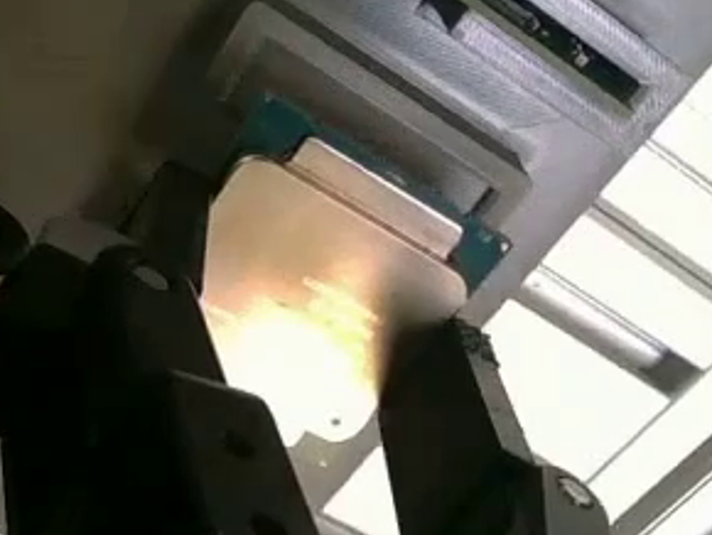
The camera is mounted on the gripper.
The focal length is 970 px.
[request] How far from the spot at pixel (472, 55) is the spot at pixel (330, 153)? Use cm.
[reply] 4.5 centimeters.
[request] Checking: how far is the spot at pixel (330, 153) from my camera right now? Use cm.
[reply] 14.0 centimeters.
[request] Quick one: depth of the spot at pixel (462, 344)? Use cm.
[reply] 14.6 centimeters.
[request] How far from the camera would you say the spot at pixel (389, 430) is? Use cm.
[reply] 15.3 centimeters.
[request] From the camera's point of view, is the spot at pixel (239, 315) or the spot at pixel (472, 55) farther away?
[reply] The spot at pixel (472, 55).
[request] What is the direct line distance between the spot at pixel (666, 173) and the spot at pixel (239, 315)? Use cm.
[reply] 9.4 centimeters.
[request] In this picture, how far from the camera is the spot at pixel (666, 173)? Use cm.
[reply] 19.4 centimeters.
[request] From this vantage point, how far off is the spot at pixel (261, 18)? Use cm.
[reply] 15.6 centimeters.
